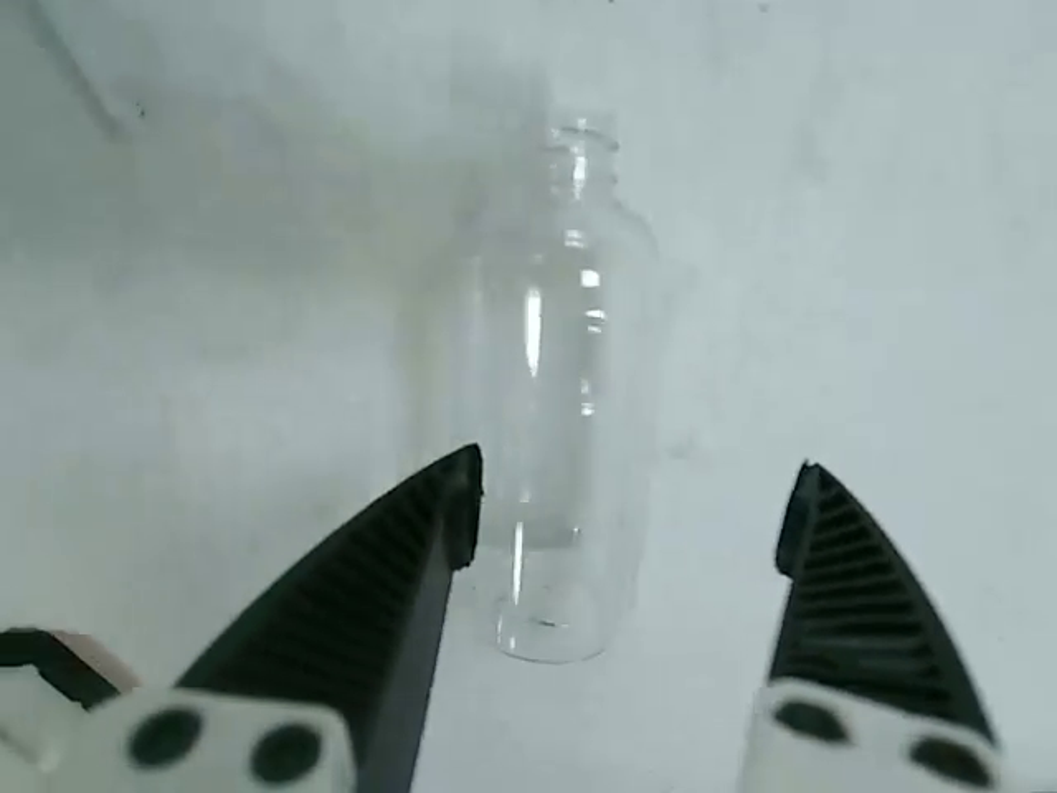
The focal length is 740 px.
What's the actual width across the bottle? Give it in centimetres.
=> 4.7 cm.
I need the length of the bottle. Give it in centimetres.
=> 13.9 cm.
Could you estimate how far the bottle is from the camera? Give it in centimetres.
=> 17.5 cm.
